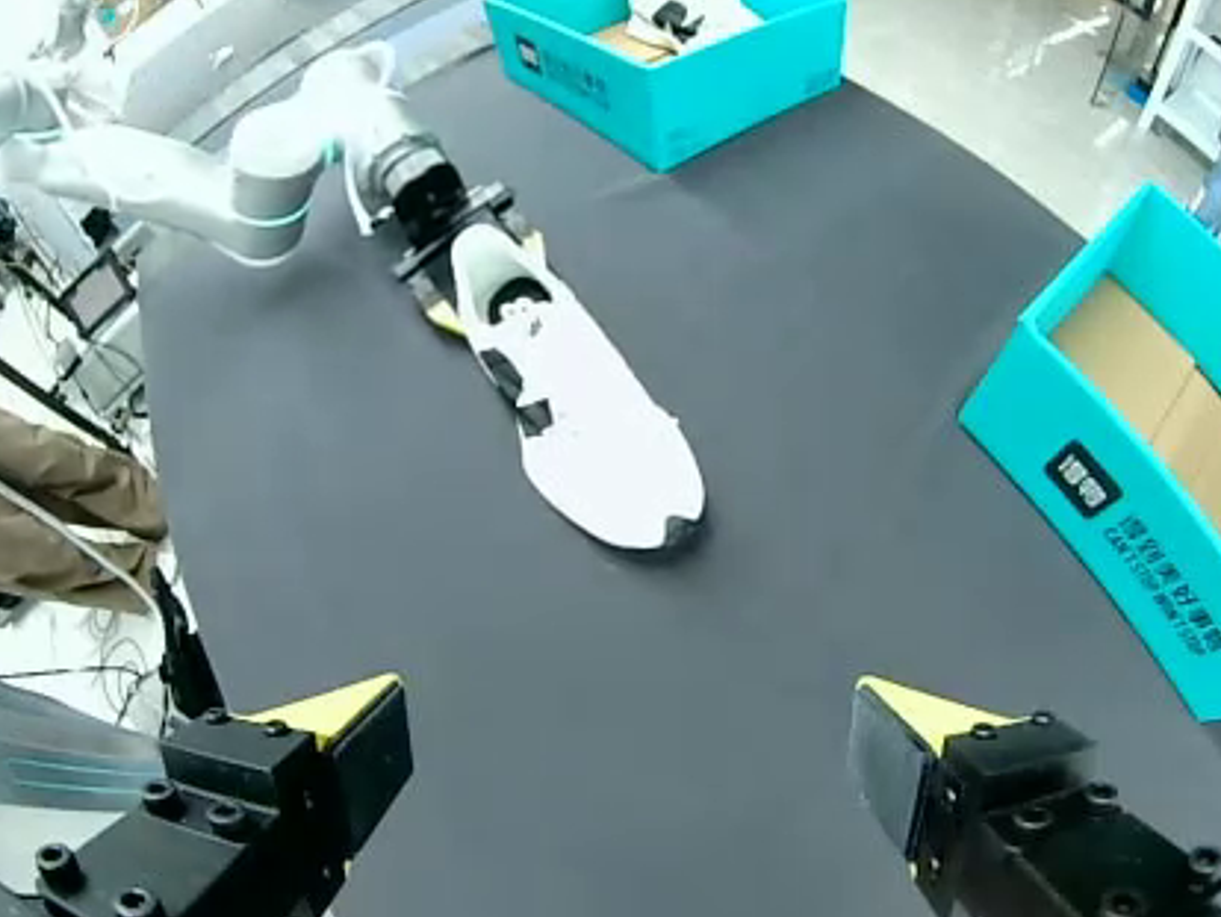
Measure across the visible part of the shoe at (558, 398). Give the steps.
Actual size ~ 9.6 cm
Endpoints: (519, 430), (618, 351)
Size in the image = sqrt((618 - 519)**2 + (430 - 351)**2) = 127 px
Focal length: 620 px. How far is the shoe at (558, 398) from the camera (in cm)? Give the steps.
Distance = focal length * actual size / size in the image = 620 * 9.6 / 127 = 46.9 cm
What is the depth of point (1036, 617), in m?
0.393
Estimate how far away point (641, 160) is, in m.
0.634
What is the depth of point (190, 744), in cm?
6.4
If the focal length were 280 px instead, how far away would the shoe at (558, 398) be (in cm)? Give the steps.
Distance = focal length * actual size / size in the image = 280 * 9.6 / 127 = 21.2 cm
